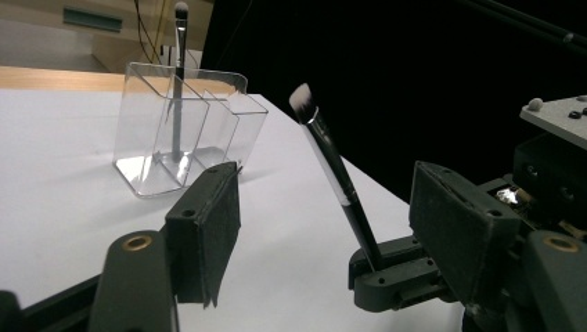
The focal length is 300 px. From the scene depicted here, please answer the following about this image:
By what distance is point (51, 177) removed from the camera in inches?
9.56

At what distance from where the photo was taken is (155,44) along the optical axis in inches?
55.96

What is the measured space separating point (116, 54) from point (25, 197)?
1700 millimetres

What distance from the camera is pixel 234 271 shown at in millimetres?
242

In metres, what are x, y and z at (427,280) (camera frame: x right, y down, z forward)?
(0.064, 0.055, 0.142)

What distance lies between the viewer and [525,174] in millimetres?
167

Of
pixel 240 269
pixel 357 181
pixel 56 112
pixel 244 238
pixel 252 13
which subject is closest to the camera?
pixel 240 269

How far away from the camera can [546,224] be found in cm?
15.5

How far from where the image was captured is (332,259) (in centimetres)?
30.3

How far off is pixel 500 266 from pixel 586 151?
0.388 ft

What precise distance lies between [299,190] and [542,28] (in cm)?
79.1

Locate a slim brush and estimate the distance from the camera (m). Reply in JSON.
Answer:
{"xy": [332, 166], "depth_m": 0.101}

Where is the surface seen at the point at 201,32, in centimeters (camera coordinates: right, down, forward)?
(-44.1, -64.5, 144.7)

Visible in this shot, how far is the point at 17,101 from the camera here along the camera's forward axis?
299mm

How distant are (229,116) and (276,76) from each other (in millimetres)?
1039

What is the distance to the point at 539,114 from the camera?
147 millimetres

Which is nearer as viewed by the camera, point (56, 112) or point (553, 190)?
point (553, 190)

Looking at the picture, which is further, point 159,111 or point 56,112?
point 56,112
